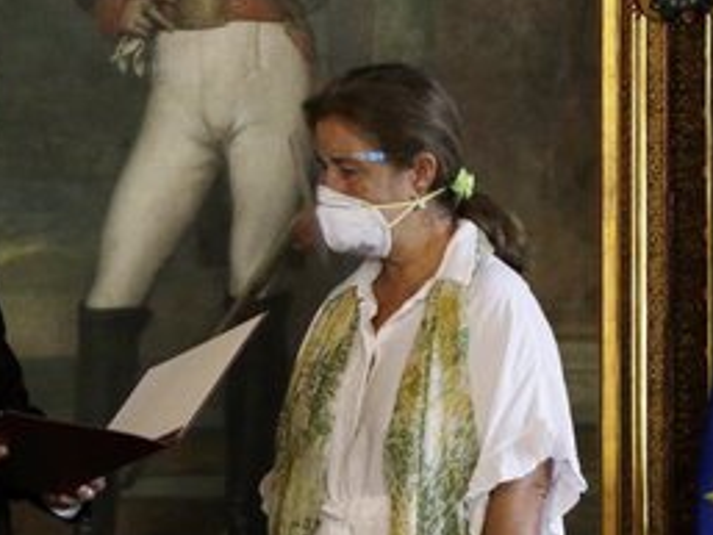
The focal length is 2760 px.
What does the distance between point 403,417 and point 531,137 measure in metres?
1.78

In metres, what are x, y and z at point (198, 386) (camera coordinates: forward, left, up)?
(4.54, 0.26, -0.20)

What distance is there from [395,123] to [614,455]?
1.68 metres

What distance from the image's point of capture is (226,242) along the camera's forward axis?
6.28 meters

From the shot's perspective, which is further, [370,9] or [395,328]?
[370,9]

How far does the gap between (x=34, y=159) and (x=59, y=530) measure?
0.86 metres

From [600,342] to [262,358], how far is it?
77cm

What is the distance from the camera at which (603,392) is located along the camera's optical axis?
6297mm

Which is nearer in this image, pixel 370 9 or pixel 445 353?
pixel 445 353

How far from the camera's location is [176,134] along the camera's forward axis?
629cm

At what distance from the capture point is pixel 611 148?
6.32 m

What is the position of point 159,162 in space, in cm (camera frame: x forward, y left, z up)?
(630, 45, 24)

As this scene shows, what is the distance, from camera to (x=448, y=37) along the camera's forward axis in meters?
6.35

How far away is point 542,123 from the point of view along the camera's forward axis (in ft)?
20.8

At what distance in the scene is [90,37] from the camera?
6.32 metres

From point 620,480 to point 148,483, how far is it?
3.50 feet

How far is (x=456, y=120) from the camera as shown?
4932 millimetres

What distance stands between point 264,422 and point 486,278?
62.5 inches

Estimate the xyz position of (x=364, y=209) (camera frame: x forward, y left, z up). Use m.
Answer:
(4.82, -0.01, 0.10)

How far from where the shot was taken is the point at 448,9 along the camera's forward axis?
6350mm

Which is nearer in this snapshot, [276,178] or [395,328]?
[395,328]
